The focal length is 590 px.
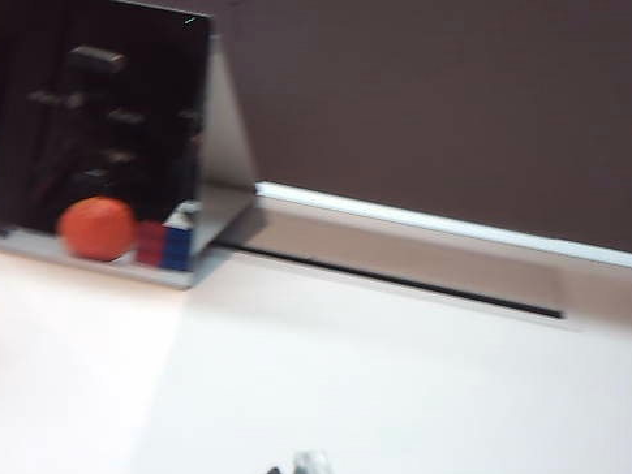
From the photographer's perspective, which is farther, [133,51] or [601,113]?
[601,113]

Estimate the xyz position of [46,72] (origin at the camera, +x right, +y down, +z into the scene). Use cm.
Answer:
(-22.4, -13.7, 51.0)

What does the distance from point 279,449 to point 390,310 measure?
0.191m

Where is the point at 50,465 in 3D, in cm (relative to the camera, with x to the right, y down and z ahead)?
(-15.8, 13.6, 36.1)

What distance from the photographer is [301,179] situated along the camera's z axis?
69.2 centimetres

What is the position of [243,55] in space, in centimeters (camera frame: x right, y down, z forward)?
(-7.6, -19.1, 63.4)

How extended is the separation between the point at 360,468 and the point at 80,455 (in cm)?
17.3

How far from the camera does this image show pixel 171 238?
525 millimetres

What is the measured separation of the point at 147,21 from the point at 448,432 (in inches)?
15.43

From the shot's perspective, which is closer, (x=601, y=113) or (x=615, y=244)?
(x=601, y=113)

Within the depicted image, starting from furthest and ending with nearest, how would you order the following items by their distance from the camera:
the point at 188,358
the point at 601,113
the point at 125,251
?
the point at 601,113 > the point at 125,251 > the point at 188,358

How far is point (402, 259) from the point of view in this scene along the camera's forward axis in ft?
2.037

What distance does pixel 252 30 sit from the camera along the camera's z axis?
0.619 m

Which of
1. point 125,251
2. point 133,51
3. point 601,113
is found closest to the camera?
point 133,51

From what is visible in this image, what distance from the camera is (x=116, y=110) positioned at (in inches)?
19.99

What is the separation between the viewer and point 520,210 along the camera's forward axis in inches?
25.60

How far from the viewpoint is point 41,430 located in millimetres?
383

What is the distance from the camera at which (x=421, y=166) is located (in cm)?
65.0

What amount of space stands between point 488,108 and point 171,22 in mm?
317

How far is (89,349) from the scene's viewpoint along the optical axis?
17.78 inches

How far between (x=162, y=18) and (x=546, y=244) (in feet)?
1.519

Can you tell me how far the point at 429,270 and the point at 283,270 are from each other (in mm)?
152

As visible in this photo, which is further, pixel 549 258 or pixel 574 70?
pixel 549 258
